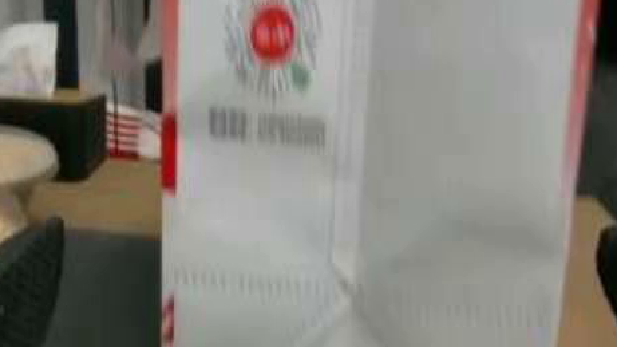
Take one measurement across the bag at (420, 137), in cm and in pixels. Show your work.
Real size ≈ 18.3 cm
Endpoints: (164, 120), (578, 149)
Apparent size = sqrt((578 - 164)^2 + (149 - 120)^2) = 415 px
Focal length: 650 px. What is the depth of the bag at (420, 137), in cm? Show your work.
Distance from the camera = focal length * real size / apparent size = 650 * 18.3 / 415 = 28.7 cm
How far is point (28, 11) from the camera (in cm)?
103.4
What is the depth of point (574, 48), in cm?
26.7
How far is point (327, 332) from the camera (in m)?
0.32
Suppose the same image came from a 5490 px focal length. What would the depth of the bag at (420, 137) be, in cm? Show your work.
Distance from the camera = focal length * real size / apparent size = 5490 * 18.3 / 415 = 242.1 cm
